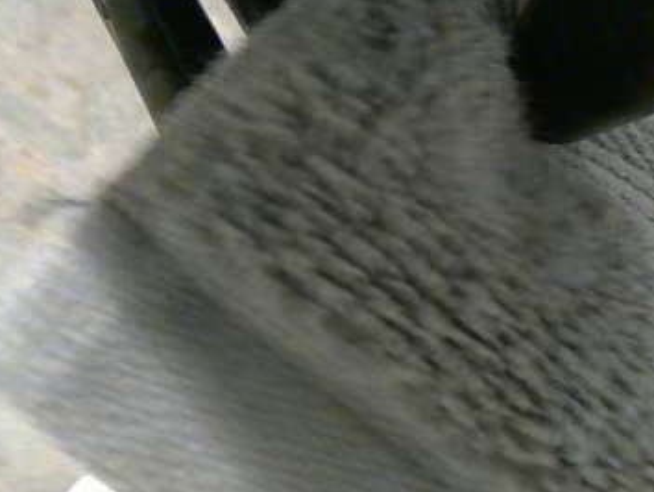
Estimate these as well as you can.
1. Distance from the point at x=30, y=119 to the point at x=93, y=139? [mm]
~46mm
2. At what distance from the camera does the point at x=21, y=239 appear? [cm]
~58.9cm
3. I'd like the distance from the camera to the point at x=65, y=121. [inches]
~23.2in
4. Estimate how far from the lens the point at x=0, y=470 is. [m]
~0.603m
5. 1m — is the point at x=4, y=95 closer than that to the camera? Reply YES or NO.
YES
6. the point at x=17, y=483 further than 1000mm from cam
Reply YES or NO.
NO
